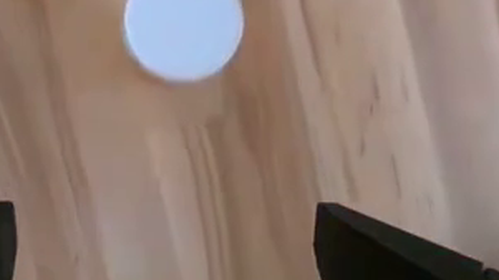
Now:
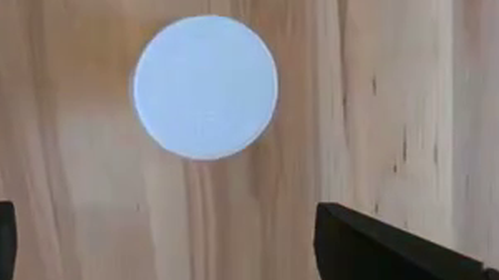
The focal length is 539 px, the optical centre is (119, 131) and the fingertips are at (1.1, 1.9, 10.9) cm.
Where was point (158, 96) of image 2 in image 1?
[147, 32]
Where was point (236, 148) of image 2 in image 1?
[218, 67]
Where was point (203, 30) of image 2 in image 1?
out of view
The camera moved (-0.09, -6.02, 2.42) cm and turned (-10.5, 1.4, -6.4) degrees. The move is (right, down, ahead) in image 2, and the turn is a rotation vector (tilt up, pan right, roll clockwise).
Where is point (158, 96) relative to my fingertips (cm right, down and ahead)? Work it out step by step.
In image 1: (147, 32)
Lens distortion: small
With the camera's turn undone = (147, 32) rotated by (10.5, -1.4, 6.4) degrees = (152, -71)
Parallax in y = -71 − 96 = -167 px
Pixels from centre = -71 − 131 = -202 px
Depth = (focal length × move down − pixels from centre × move ahead) / parallax = (539 × (-6.02) − (-202) × 2.42) / (-167) = (-3244.78 − (-488.84)) / (-167) = -2755.94 / (-167) = 16.5 cm
Right of the camera = (x − centre x) × depth / focal length = (158 − 119) × 16.5 / 539 = 1.2 cm
Down from the camera = (y − centre y) × depth / focal length = (96 − 131) × 16.5 / 539 = -1.1 cm
From the fingertips = (right, down, depth) − fingertips = (1.2, -1.1, 16.5) − (1.1, 1.9, 10.9) = (0.1, -3.0, 5.6) cm
Between the fingers? no
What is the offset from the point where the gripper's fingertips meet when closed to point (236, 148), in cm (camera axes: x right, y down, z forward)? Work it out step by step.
In image 1: (218, 67)
Lens distortion: small
With the camera's turn undone = (218, 67) rotated by (10.5, -1.4, 6.4) degrees = (220, -25)
Parallax in y = -25 − 148 = -173 px
Pixels from centre = -25 − 131 = -156 px
Depth = (focal length × move down − pixels from centre × move ahead) / parallax = (539 × (-6.02) − (-156) × 2.42) / (-173) = (-3244.78 − (-377.52)) / (-173) = -2867.26 / (-173) = 16.6 cm
Right of the camera = (x − centre x) × depth / focal length = (236 − 119) × 16.6 / 539 = 3.6 cm
Down from the camera = (y − centre y) × depth / focal length = (148 − 131) × 16.6 / 539 = 0.5 cm
From the fingertips = (right, down, depth) − fingertips = (3.6, 0.5, 16.6) − (1.1, 1.9, 10.9) = (2.5, -1.4, 5.7) cm
Between the fingers? no
